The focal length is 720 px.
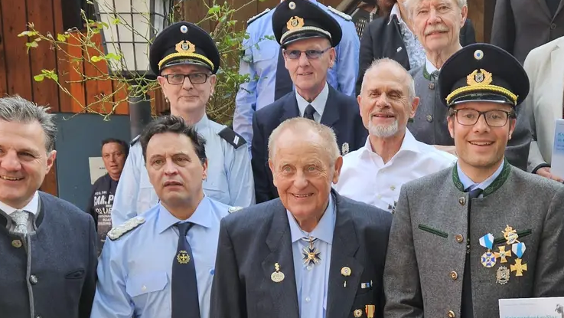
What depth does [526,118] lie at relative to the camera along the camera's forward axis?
337 cm

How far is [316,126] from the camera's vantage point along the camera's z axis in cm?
288

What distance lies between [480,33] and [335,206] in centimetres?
495

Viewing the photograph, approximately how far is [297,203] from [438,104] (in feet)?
4.00

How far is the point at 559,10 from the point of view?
4.09 metres

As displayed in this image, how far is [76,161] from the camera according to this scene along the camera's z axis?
7219mm

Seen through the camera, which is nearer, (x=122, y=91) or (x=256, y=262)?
(x=256, y=262)

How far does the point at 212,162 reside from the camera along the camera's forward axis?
151 inches

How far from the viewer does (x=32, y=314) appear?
3.01 m

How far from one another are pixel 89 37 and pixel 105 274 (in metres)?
2.22

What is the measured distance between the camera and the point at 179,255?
326 cm

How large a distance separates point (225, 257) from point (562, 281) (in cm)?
133

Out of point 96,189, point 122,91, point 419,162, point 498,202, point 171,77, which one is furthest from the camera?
point 122,91

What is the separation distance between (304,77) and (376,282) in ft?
4.85

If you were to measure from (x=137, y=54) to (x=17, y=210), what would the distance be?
1.84 metres

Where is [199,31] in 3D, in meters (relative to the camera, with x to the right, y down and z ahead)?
(-0.44, -0.70, 4.07)

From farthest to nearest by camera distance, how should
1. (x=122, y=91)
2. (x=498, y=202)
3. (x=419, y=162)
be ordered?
(x=122, y=91) → (x=419, y=162) → (x=498, y=202)

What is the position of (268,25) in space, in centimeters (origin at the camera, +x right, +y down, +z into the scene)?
(-8, -93, 508)

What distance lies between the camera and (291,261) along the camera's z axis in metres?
2.89

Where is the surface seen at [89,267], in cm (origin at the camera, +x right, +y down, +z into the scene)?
(-81, 47, 326)

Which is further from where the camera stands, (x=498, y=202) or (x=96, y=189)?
(x=96, y=189)

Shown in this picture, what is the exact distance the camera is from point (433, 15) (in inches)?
142

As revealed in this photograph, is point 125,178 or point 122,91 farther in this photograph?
point 122,91
